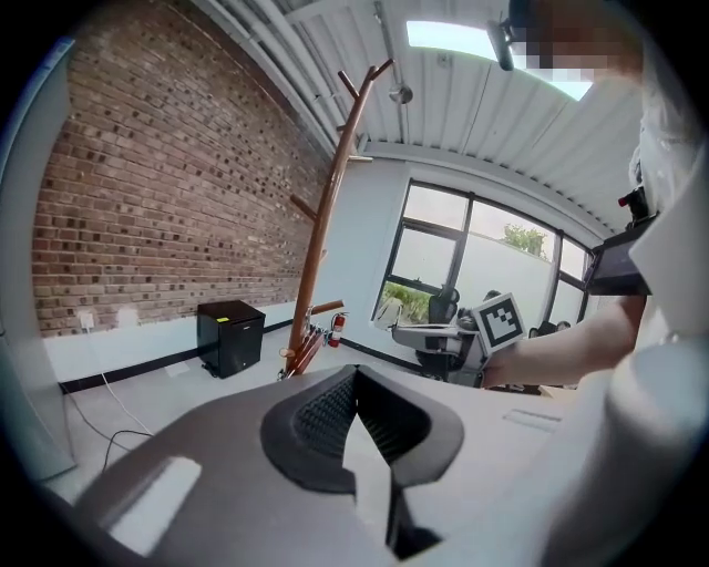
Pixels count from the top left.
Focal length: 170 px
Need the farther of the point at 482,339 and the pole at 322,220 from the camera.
the pole at 322,220

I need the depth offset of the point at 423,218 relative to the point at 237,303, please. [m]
0.87 m

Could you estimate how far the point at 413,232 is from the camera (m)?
2.22 m

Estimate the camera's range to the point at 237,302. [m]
1.32 m

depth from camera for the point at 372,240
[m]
2.11 m

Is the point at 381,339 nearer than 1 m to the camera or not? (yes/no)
no

